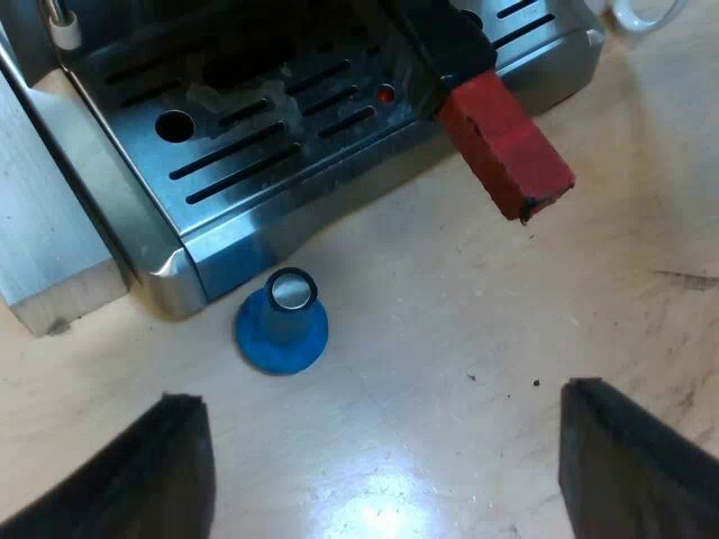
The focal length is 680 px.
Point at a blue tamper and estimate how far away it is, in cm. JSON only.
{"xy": [282, 323], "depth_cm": 32.6}
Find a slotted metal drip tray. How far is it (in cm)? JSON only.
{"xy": [226, 158], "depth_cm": 34.9}
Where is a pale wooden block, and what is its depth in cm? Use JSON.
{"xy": [45, 247], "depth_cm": 32.2}
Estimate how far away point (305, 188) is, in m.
0.354
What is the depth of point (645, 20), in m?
0.484
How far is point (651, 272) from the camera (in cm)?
44.0
